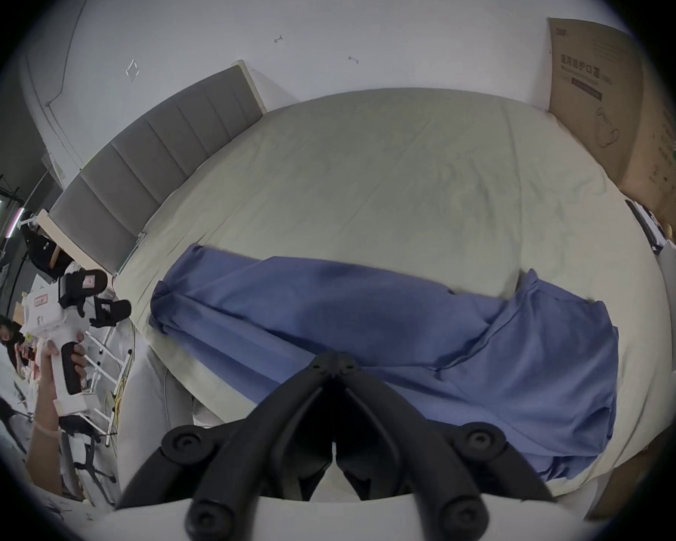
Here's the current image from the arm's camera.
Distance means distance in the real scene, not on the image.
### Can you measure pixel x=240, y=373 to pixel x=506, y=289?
about 29.7 centimeters

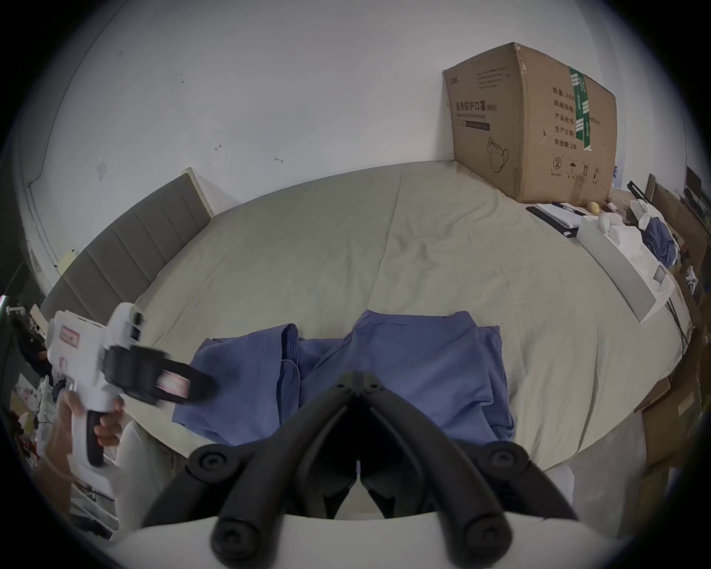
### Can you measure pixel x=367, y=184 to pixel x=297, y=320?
about 63.3 centimeters

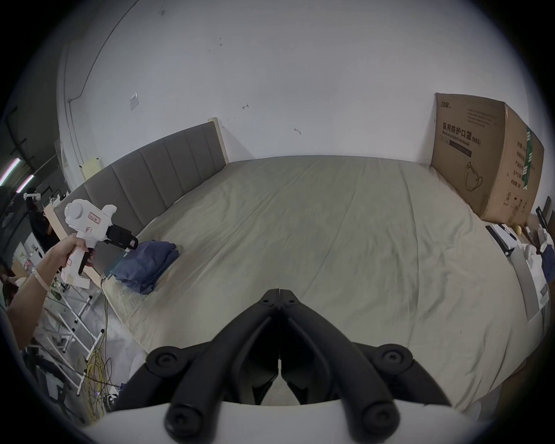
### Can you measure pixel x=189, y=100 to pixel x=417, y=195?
about 159.0 centimeters

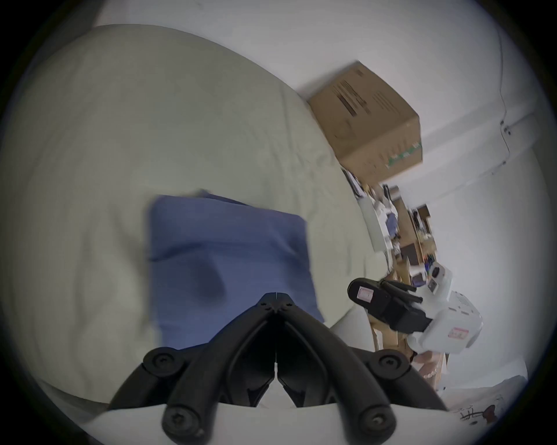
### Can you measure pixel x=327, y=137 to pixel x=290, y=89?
about 38.1 centimeters

